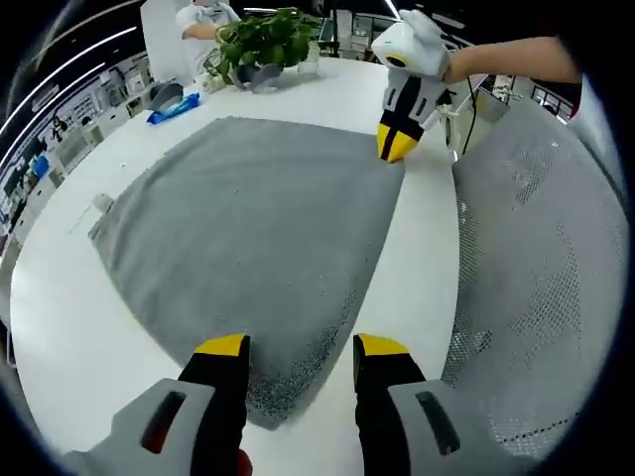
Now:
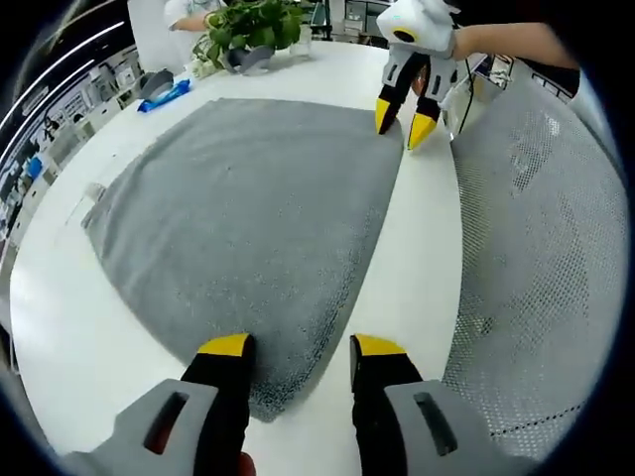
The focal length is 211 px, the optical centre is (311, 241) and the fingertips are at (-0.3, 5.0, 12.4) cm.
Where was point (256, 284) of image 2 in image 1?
[261, 303]
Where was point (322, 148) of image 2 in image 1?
[327, 173]
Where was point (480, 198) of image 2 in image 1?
[479, 217]
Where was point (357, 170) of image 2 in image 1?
[359, 195]
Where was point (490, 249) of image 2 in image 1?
[487, 266]
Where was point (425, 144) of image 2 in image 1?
[425, 166]
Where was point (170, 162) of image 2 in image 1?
[179, 178]
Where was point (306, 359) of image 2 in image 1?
[308, 372]
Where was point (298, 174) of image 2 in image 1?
[303, 198]
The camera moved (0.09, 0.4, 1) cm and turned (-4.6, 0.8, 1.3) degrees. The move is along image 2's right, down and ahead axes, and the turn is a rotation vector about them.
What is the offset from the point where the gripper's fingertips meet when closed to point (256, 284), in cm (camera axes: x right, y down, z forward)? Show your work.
Match in image 1: (261, 303)
Lens distortion: small
With the camera's turn undone = (261, 303) rotated by (4.6, -0.8, -1.3) degrees = (260, 286)
Disparity in x = 260 − 256 = 4 px, too small to triangulate
Depth by eye ≈ 13.9 cm
Right of the camera ≈ -3.8 cm
Down from the camera ≈ 2.9 cm
From the fingertips = (right, down, depth) − fingertips = (-3.8, 2.9, 13.9) − (-0.3, 5.0, 12.4) = (-3.5, -2.1, 1.5) cm
If I closed now, would that point be between the fingertips? no
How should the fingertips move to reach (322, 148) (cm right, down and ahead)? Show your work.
Match in image 1: (327, 173)
Lens distortion: small
With the camera's turn undone = (327, 173) rotated by (4.6, -0.8, -1.3) degrees = (323, 154)
Disparity in y = 154 − 148 = 6 px, too small to triangulate
Depth by eye ≈ 21.6 cm
Right of the camera ≈ 1.3 cm
Down from the camera ≈ -10.2 cm
From the fingertips = (right, down, depth) − fingertips = (1.3, -10.2, 21.6) − (-0.3, 5.0, 12.4) = (1.6, -15.2, 9.2) cm
If I closed now, would that point be between the fingertips? no
